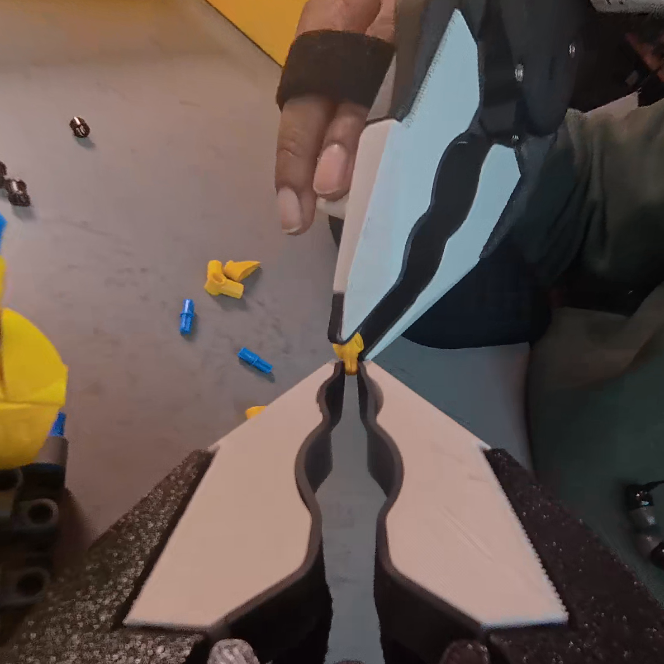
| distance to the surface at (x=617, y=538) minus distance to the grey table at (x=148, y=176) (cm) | -4.5 |
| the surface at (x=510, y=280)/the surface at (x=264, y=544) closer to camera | surface at (x=264, y=544) |
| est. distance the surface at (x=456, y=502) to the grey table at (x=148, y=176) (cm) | 22.9 |
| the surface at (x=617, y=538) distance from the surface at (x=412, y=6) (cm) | 23.5 |
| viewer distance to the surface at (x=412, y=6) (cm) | 14.2 |
